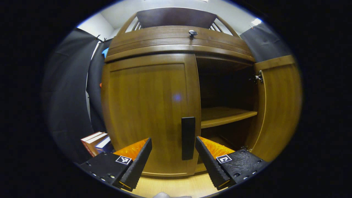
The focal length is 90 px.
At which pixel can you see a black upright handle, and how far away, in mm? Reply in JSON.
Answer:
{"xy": [188, 137], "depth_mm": 175}

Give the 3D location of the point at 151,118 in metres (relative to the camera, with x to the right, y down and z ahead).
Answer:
(-0.054, 0.049, 0.199)

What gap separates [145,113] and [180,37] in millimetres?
254

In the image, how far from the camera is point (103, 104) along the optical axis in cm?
18.5

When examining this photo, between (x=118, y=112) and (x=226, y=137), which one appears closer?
(x=118, y=112)

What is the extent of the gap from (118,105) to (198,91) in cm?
20.3

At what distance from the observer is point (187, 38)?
0.628ft

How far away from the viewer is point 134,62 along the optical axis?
186mm

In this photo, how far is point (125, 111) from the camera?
0.19m

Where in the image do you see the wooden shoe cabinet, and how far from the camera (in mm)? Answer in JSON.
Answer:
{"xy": [176, 44], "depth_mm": 189}

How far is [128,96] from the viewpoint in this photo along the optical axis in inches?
7.55

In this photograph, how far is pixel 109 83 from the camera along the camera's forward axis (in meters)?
0.18

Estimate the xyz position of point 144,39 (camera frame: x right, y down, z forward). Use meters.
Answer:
(-0.088, -0.198, 0.184)

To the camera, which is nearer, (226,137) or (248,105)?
(248,105)

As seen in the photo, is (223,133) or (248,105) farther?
(223,133)

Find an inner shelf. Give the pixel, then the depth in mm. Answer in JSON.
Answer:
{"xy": [225, 115], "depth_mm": 254}

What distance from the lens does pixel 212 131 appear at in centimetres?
56.2

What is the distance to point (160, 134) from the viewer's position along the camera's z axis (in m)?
0.20

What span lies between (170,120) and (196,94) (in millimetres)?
93

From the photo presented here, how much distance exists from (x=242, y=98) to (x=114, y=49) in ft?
1.78
